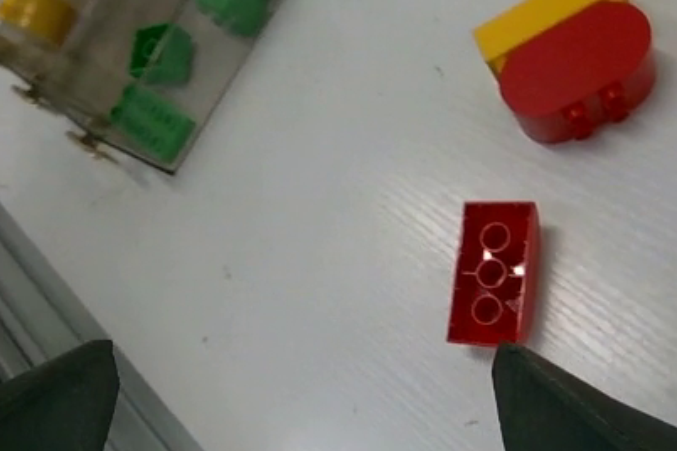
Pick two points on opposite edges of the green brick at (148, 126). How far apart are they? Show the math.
Real size ≈ 3.1 cm
Edge pixels: (137, 144), (166, 101)
Size in the image = √((166 − 137)² + (144 − 101)²) = 52 px
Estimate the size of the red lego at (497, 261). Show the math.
Real size ≈ 6.1 cm
Edge pixels: (487, 345), (505, 203)
Size in the image = √((505 − 487)² + (345 − 203)²) = 143 px
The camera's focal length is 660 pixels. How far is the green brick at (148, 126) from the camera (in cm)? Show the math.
Distance from the camera = focal length × real size ÷ size in the image = 660 × 3.1 ÷ 52 = 39.3 cm
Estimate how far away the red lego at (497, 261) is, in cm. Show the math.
Distance from the camera = focal length × real size ÷ size in the image = 660 × 6.1 ÷ 143 = 28.2 cm
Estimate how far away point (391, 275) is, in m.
0.33
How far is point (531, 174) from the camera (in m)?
0.30
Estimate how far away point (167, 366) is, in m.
0.39
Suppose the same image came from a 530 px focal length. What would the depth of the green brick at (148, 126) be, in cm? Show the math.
Distance from the camera = focal length × real size ÷ size in the image = 530 × 3.1 ÷ 52 = 31.6 cm
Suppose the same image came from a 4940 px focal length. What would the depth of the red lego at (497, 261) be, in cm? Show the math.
Distance from the camera = focal length × real size ÷ size in the image = 4940 × 6.1 ÷ 143 = 210.7 cm
